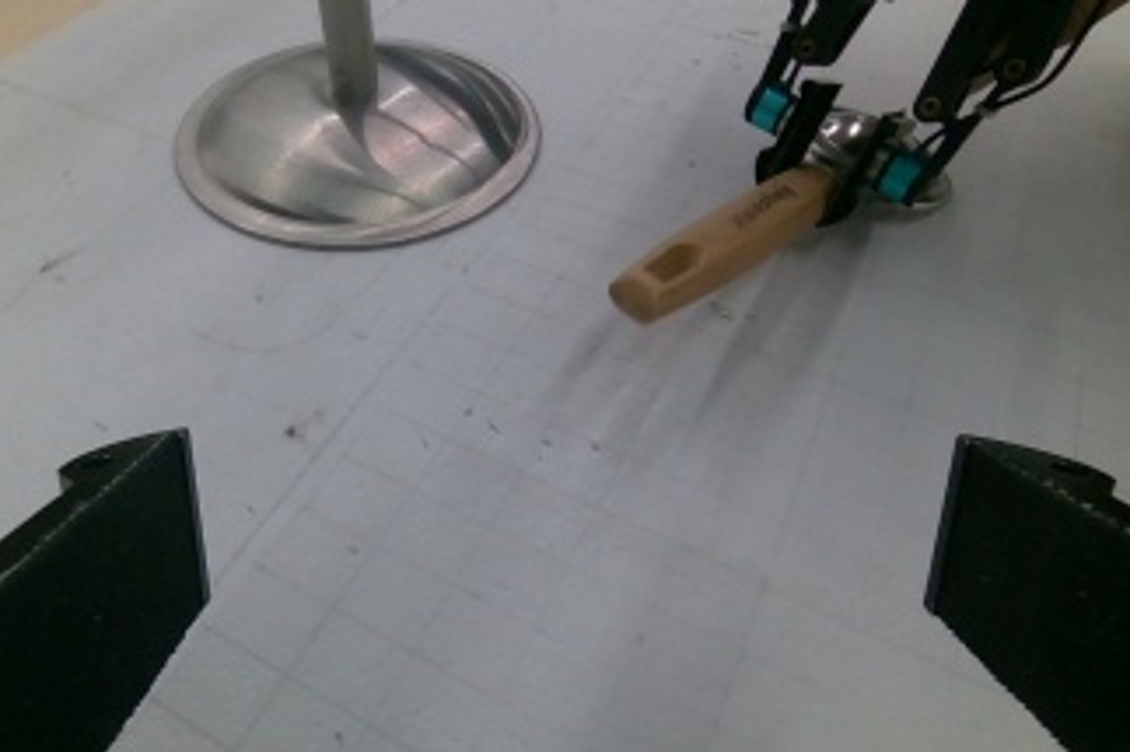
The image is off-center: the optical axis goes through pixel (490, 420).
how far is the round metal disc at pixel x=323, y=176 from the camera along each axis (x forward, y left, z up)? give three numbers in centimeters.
(29.3, 6.5, 9.4)
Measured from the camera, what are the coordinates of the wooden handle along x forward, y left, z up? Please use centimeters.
(22.9, -6.5, 4.9)
